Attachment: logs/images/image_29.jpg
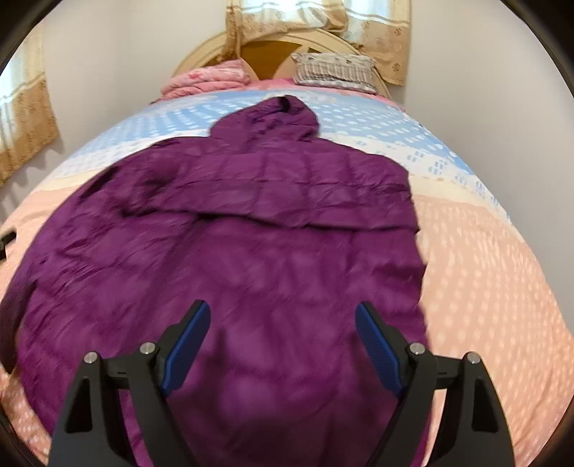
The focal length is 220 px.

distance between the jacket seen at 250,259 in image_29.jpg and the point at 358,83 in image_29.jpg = 143.4 cm
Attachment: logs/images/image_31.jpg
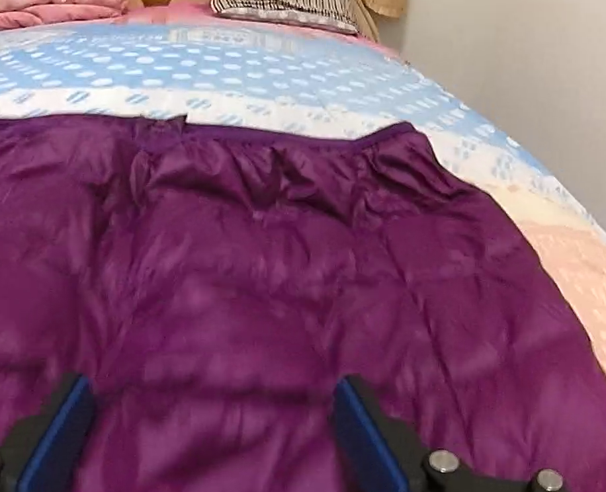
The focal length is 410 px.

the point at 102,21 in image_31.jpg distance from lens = 97.5 cm
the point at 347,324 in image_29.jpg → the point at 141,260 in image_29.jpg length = 18.3 cm
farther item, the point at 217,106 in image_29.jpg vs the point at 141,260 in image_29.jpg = the point at 217,106 in image_29.jpg
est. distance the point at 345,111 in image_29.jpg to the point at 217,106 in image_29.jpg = 45.5 cm
